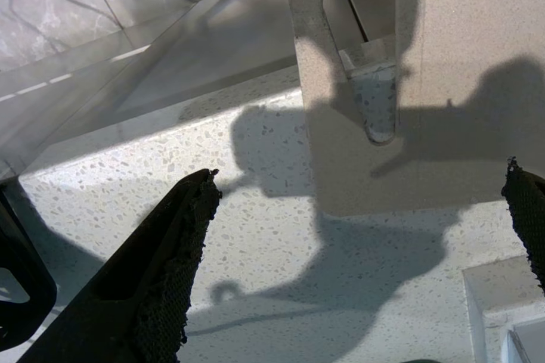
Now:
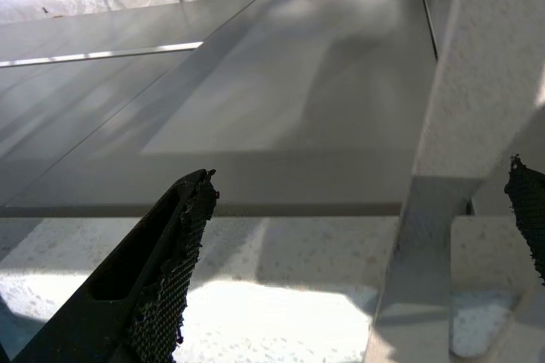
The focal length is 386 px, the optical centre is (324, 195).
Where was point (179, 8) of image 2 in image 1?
[121, 34]
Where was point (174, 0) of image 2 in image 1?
[116, 30]
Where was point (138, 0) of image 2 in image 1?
[83, 38]
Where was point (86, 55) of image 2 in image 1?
[47, 82]
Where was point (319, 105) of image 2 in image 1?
[256, 47]
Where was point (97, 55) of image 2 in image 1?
[57, 79]
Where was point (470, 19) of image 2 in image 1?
out of view
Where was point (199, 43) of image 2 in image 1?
[147, 46]
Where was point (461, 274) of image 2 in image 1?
[353, 63]
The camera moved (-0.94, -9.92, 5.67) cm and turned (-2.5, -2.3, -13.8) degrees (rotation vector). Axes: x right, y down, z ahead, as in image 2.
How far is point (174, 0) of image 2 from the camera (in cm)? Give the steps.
Match in image 1: (116, 30)
Lens distortion: small
With the camera's turn undone = (116, 30) rotated by (2.5, 2.3, 13.8) degrees = (178, -30)
Shift in y = -30 - 0 = -30 px
Pixels from centre = -30 - 195 = -225 px
Depth = (focal length * move down - pixels from centre * move ahead) / shift = (386 * (-9.92) - (-225) * 5.67) / (-30) = (-3829.12 - (-1275.75)) / (-30) = -2553.37 / (-30) = 85.1 cm
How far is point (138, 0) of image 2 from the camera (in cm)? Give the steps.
Match in image 1: (83, 38)
Lens distortion: small
With the camera's turn undone = (83, 38) rotated by (2.5, 2.3, 13.8) degrees = (145, -30)
Shift in y = -30 - 0 = -30 px
Pixels from centre = -30 - 195 = -225 px
Depth = (focal length * move down - pixels from centre * move ahead) / shift = (386 * (-9.92) - (-225) * 5.67) / (-30) = (-3829.12 - (-1275.75)) / (-30) = -2553.37 / (-30) = 85.1 cm
